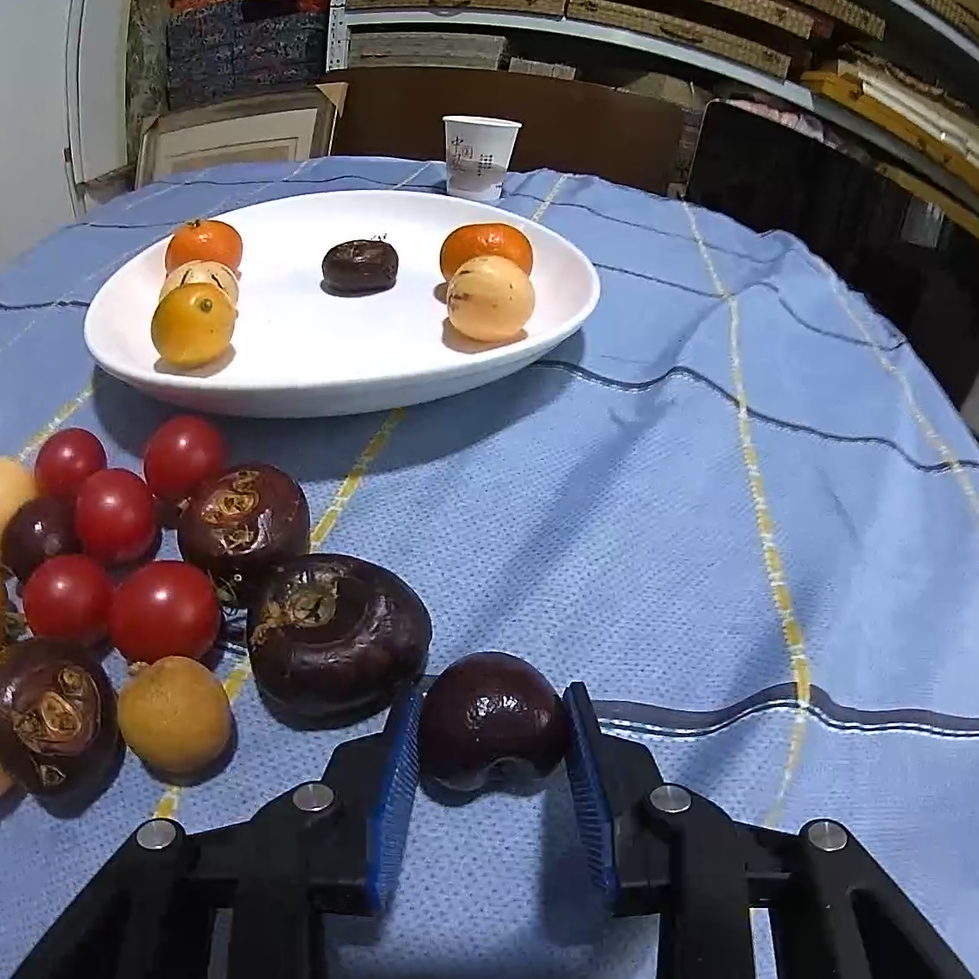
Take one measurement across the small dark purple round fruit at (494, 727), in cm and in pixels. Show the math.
Actual size ≈ 2.6 cm
Endpoints: (494, 652), (494, 768)
Size in the image = 768 − 652 = 116 px
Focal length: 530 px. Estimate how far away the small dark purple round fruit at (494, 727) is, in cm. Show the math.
Depth = focal length × actual size / size in the image = 530 × 2.6 / 116 = 11.9 cm
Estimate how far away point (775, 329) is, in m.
0.299
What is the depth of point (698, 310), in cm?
30.8
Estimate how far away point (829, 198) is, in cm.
185.4
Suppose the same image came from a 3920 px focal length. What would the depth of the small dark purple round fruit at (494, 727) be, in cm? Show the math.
Depth = focal length × actual size / size in the image = 3920 × 2.6 / 116 = 87.9 cm
